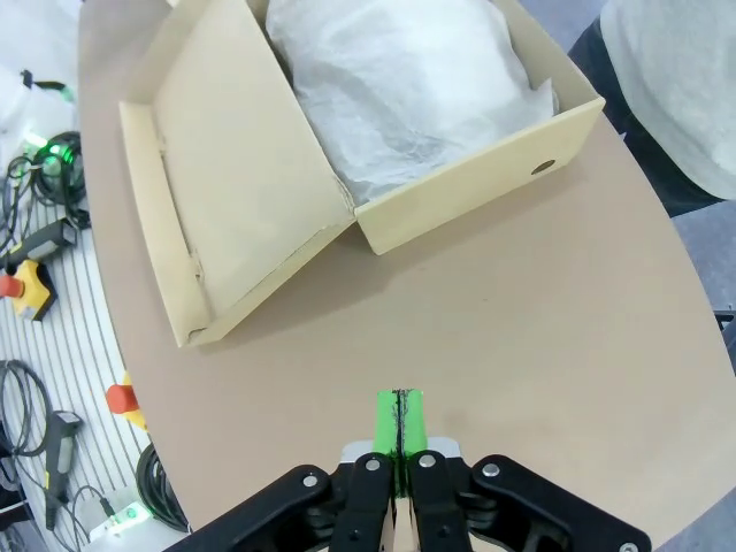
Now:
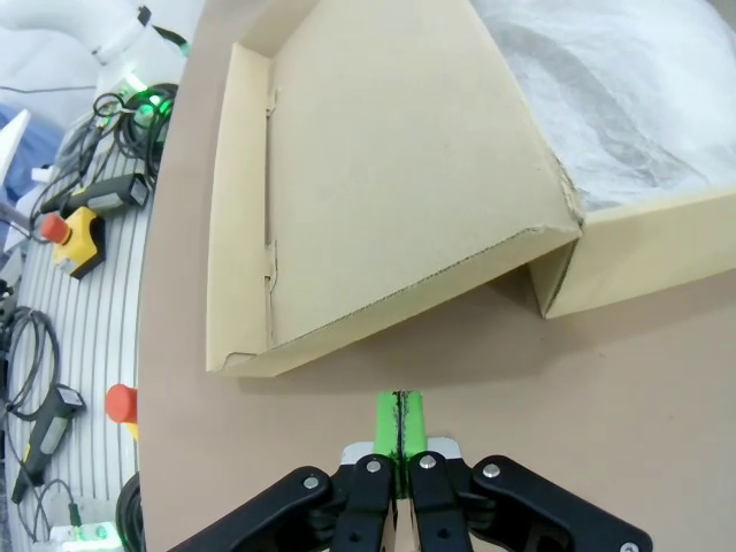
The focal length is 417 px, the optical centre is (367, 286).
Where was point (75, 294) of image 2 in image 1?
[41, 334]
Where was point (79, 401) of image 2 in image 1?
[77, 418]
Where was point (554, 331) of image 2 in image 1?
[387, 260]
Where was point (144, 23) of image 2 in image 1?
[29, 86]
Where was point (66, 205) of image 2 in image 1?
[8, 262]
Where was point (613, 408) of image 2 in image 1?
[437, 301]
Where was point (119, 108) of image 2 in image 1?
[28, 167]
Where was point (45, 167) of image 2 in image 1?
out of view
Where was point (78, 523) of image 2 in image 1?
[112, 513]
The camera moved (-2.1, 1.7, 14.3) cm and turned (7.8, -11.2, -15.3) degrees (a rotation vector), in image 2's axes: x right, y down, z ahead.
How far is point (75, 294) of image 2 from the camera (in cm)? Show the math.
Match in image 1: (41, 334)
Lens distortion: too large to triangulate
Depth by eye ~ 54.8 cm
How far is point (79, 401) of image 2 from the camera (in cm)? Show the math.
Match in image 1: (77, 418)
Lens distortion: too large to triangulate
Depth by eye ~ 45.7 cm
